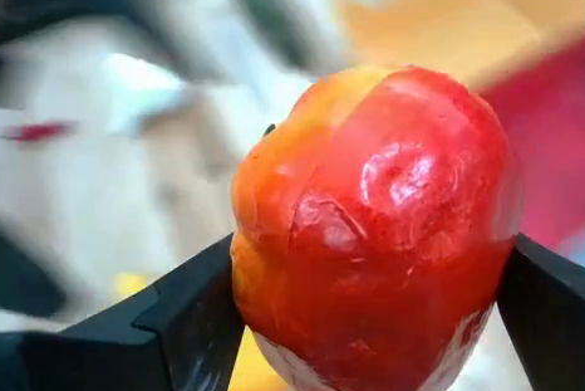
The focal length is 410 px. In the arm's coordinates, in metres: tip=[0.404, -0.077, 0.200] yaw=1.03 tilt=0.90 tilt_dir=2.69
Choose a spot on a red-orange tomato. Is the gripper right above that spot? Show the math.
Red-orange tomato: pixel (373, 229)
Spot straight below the gripper: (372, 250)
Offset right in the picture ~ 0.002 m
Offset up in the picture ~ -0.013 m, after correcting for the viewing angle (in raw pixels, the point is above the landing spot)
Picture right, in the arm's axes = (cos(yaw), sin(yaw)) = (cos(1.03), sin(1.03)) = (0.515, 0.857)
Picture up, in the arm's axes = (-sin(yaw), cos(yaw)) = (-0.857, 0.515)
Move = offset right * picture right + offset up * picture up = 0.002 * (0.515, 0.857) + (-0.013) * (-0.857, 0.515) = (0.012, -0.005) m
Goal = tip + move = (0.404, -0.077) + (0.012, -0.005) = (0.416, -0.082) m
Distance to move = sqrt(0.012**2 + (-0.005)**2) = 0.013 m
Lined up (within 0.02 m)? 0.013 < 0.02, so yes
